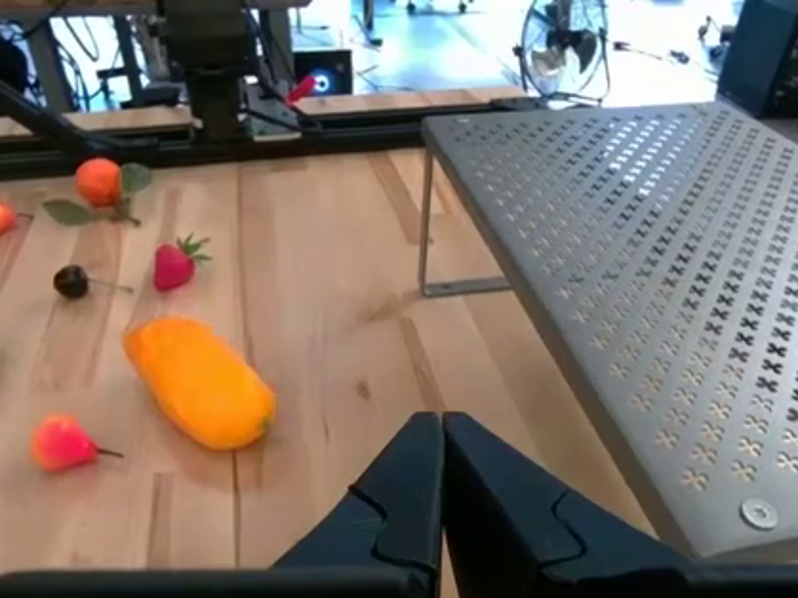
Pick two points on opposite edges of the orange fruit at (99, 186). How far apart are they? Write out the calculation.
Actual size ≈ 4.3 cm
Edges: (99, 159), (99, 206)
Size in the image = 206 - 159 = 47 px
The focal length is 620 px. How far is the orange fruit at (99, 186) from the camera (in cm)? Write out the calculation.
Distance from the camera = focal length · actual size / size in the image = 620 · 4.3 / 47 = 56.7 cm
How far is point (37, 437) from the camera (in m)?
0.338
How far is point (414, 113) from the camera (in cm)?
73.3
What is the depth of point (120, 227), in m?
0.556
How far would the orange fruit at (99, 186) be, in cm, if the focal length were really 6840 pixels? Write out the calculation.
Distance from the camera = focal length · actual size / size in the image = 6840 · 4.3 / 47 = 625.8 cm
